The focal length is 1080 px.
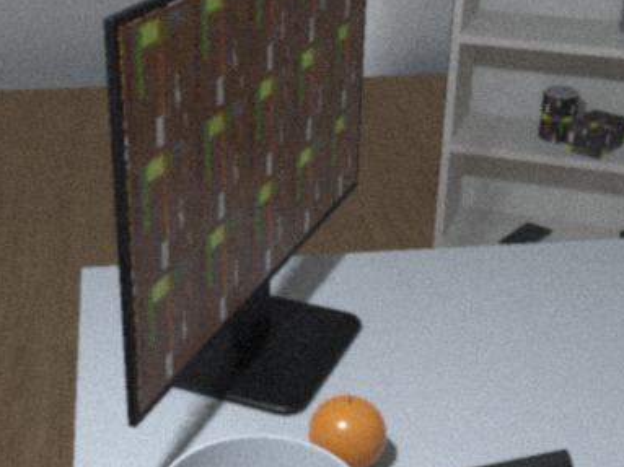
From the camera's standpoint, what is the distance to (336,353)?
121.3cm

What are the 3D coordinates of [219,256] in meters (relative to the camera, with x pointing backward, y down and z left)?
(-1.045, 0.022, 0.090)

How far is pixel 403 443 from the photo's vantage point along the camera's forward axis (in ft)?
3.560

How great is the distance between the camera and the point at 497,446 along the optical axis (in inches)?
42.76

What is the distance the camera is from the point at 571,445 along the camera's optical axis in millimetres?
1093

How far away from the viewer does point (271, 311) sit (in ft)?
4.243

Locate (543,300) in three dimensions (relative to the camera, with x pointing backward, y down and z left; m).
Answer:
(-1.359, 0.083, -0.285)

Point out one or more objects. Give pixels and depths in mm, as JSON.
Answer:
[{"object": "monitor", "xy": [237, 166], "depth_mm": 1047}]

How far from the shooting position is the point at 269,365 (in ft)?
3.895

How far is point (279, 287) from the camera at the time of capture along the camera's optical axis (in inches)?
53.91

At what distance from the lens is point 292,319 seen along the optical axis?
1.278 metres
